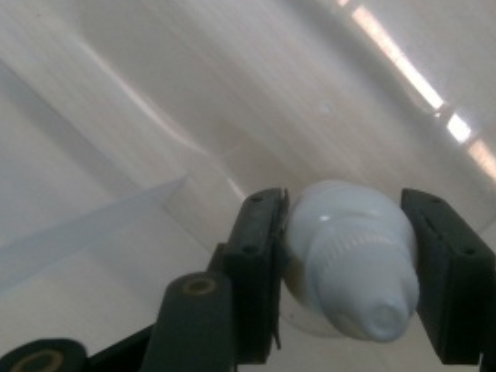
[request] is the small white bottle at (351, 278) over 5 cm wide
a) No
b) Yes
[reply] a
